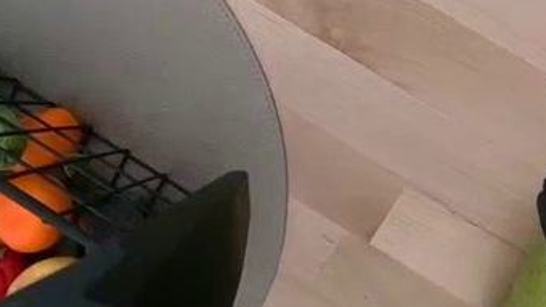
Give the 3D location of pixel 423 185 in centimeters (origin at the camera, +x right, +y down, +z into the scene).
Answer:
(9.1, 2.0, 30.7)

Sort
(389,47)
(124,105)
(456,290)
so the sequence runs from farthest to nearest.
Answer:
(124,105) → (456,290) → (389,47)

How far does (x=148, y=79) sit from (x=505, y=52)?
8.63 inches

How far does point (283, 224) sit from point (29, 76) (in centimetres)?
19.5

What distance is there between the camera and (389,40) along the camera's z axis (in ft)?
0.948

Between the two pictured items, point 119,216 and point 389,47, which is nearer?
point 389,47

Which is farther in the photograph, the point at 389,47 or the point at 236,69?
the point at 236,69

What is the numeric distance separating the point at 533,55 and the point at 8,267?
1.090 feet

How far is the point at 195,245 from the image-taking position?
3.16 inches

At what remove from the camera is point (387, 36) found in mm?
288

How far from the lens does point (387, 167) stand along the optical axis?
0.310m

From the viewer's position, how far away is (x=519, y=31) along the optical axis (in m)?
0.266

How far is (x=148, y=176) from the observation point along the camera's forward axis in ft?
1.179

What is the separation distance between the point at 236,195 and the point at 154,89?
0.843ft

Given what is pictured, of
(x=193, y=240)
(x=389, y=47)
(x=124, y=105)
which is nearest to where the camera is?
(x=193, y=240)

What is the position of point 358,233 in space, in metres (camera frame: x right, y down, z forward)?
(0.055, 0.051, 0.329)

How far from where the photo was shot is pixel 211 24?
0.318 metres

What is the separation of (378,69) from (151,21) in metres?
0.144

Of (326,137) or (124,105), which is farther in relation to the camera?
(124,105)

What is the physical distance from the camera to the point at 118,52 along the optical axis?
34.2 centimetres

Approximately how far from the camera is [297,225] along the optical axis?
0.339m

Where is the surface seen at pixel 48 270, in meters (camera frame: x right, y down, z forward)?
(-0.121, 0.064, 0.315)

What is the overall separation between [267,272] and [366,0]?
18.7 centimetres
